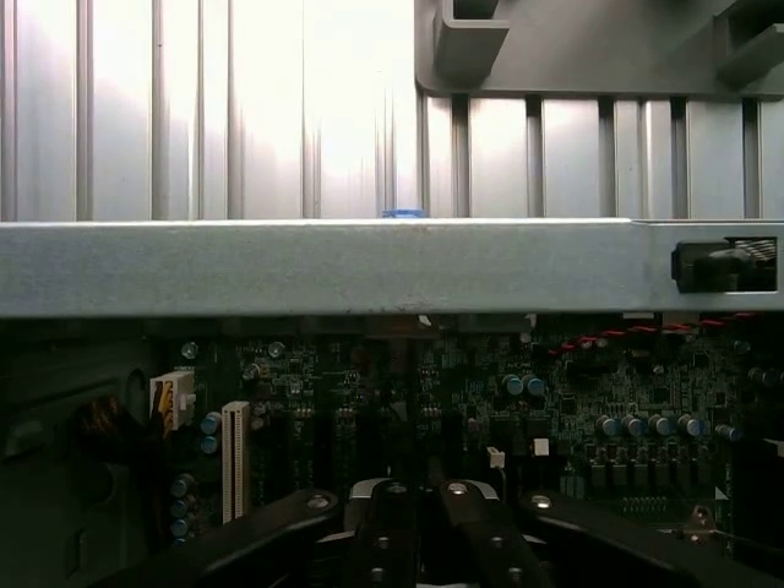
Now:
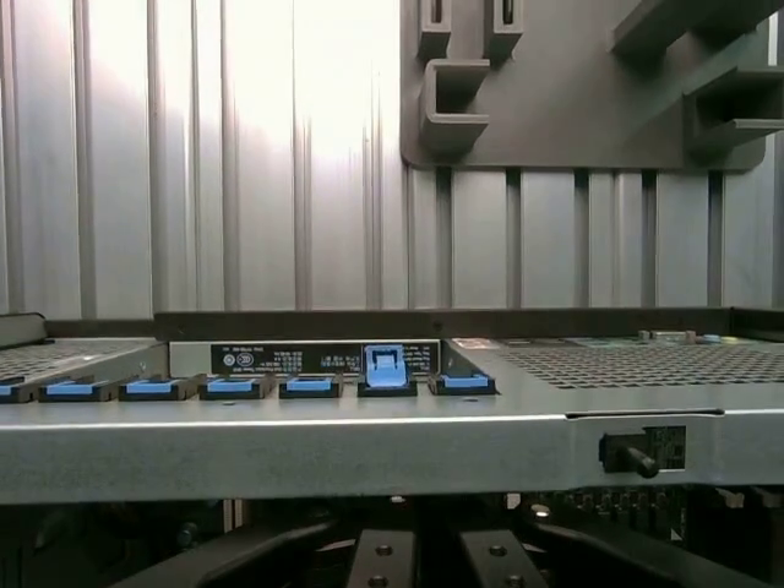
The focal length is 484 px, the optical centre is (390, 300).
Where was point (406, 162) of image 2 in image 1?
[420, 88]
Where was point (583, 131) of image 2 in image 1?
[608, 55]
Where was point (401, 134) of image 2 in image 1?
[414, 58]
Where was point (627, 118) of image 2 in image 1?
[655, 41]
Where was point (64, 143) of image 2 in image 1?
[59, 68]
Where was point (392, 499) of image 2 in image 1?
[420, 321]
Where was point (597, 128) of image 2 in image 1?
[622, 51]
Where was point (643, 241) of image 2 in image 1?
[673, 173]
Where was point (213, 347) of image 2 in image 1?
hidden
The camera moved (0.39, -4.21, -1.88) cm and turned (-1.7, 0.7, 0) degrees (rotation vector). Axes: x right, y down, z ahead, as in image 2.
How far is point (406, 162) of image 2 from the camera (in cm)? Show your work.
In image 1: (420, 88)
Lens distortion: small
Corrected for the turn = (420, 88) rotated by (1.7, -0.7, 0) degrees = (414, 71)
Parallax in y = 71 - 162 = -91 px
Pixels from centre = 71 - 300 = -229 px
Depth = (focal length * move down - pixels from centre * move ahead) / parallax = (484 * (-4.21) - (-229) * (-1.88)) / (-91) = (-2037.64 - 430.52) / (-91) = -2468.16 / (-91) = 27.1 cm
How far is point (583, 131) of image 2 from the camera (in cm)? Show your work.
In image 1: (608, 55)
Lens distortion: small
Corrected for the turn = (608, 55) rotated by (1.7, -0.7, 0) degrees = (604, 38)
Parallax in y = 38 - 131 = -93 px
Pixels from centre = 38 - 300 = -262 px
Depth = (focal length * move down - pixels from centre * move ahead) / parallax = (484 * (-4.21) - (-262) * (-1.88)) / (-93) = (-2037.64 - 492.56) / (-93) = -2530.2 / (-93) = 27.2 cm
